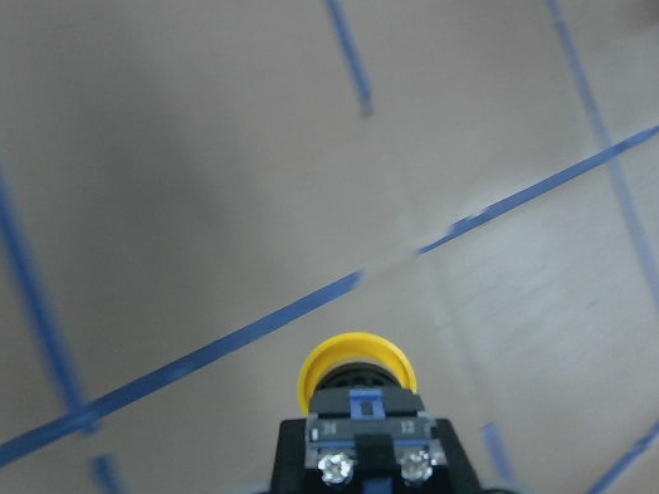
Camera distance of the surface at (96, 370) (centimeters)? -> 31.0 centimetres
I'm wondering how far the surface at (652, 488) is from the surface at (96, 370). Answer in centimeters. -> 53.8 centimetres
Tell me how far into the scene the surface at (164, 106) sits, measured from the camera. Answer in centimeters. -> 35.5 centimetres
